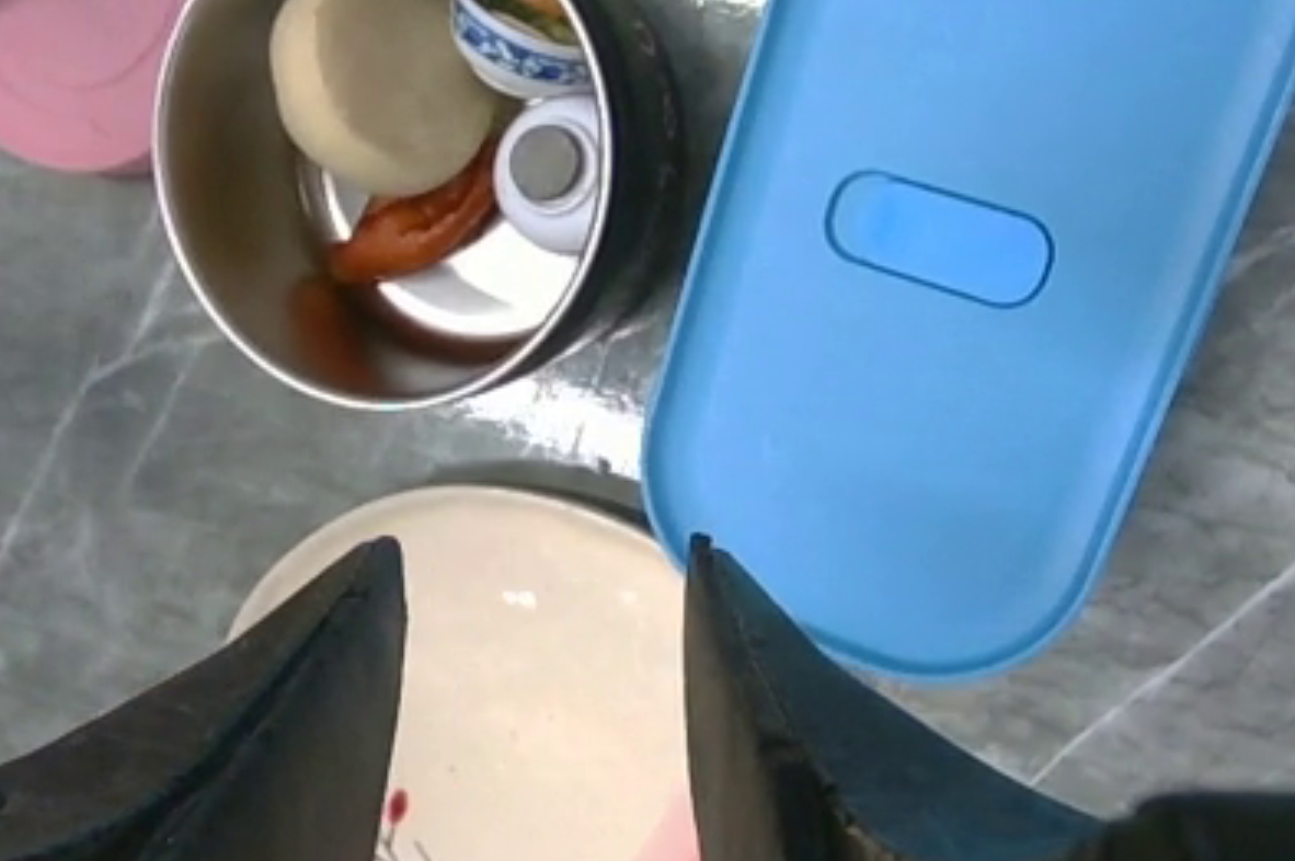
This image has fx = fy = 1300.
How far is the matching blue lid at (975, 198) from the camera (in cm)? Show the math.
Actual span ≈ 10.2 cm
Endpoints: (736, 104), (1213, 293)
Span in the image = sqrt((1213 - 736)^2 + (293 - 104)^2) = 513 px
Distance = focal length * actual span / span in the image = 1300 * 10.2 / 513 = 25.8 cm
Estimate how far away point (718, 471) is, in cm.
29.3
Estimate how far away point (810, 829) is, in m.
0.07
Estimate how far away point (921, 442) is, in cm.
27.6
